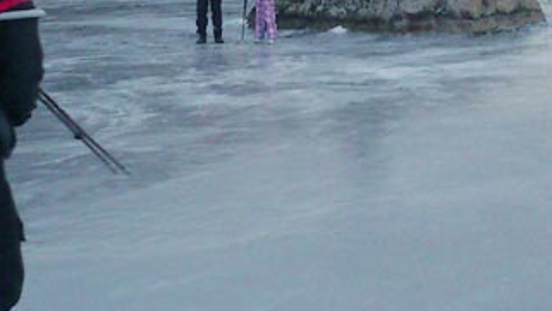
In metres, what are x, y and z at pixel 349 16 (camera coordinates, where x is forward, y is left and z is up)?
(17.02, -1.02, 1.92)

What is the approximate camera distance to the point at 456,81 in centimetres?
1132

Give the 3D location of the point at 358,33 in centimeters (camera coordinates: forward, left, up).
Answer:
(1666, -111, 164)

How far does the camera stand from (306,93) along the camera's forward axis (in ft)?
35.5

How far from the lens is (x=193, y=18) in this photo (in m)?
20.2

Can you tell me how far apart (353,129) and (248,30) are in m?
9.09

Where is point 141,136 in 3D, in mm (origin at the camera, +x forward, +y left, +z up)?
(8830, 954, 135)

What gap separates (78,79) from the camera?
1218cm

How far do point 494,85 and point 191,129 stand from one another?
3.24m

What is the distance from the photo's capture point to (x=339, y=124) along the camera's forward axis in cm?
906

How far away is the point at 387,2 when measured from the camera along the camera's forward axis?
1665 cm

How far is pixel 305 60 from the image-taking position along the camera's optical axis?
13524mm

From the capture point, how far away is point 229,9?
72.7 feet

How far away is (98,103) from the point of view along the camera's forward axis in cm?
1050

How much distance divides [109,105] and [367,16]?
708 cm

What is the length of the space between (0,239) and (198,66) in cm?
988

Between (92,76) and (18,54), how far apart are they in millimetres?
9257
